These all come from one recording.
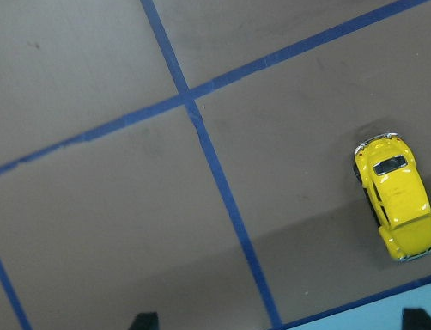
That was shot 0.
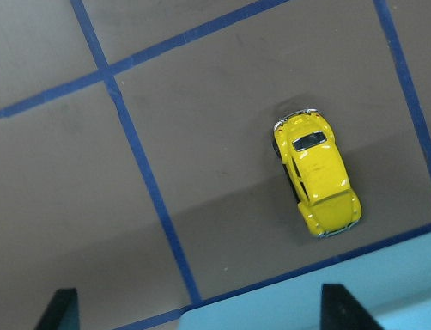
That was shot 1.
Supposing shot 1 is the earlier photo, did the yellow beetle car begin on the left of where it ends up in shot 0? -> yes
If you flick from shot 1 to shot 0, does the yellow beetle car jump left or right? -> right
